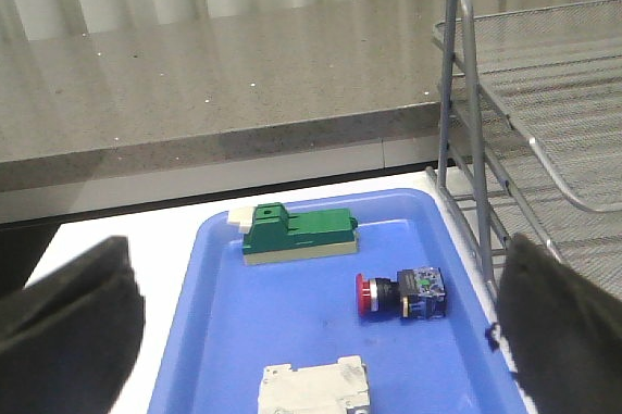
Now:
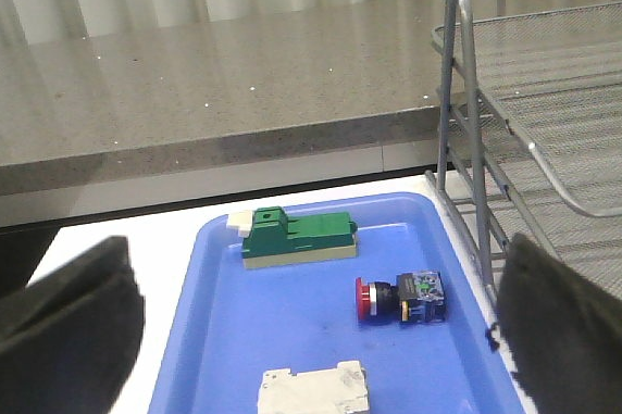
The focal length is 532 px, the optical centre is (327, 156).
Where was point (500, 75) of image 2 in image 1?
[501, 71]
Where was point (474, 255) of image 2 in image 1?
[475, 252]
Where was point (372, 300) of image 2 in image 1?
[373, 296]
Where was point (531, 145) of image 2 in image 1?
[531, 140]
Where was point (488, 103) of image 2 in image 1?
[489, 99]
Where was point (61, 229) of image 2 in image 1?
[61, 226]
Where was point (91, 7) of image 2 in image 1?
[92, 4]
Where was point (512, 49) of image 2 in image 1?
[513, 45]
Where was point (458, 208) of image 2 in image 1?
[459, 204]
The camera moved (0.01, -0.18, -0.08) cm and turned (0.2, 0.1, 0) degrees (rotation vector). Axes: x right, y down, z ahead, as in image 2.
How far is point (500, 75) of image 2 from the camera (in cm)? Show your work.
Match in image 1: (501, 71)
Lens distortion: small
With the camera's turn undone = (501, 71) rotated by (-0.2, -0.1, 0) degrees = (500, 73)
Disparity in y = 73 − 75 = -2 px, too small to triangulate
Depth ≈ 54.0 cm
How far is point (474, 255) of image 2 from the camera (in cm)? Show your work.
Match in image 1: (475, 252)
Lens distortion: small
With the camera's turn undone = (475, 252) rotated by (-0.2, -0.1, 0) degrees = (474, 254)
Disparity in y = 254 − 255 = -1 px, too small to triangulate
Depth ≈ 51.3 cm
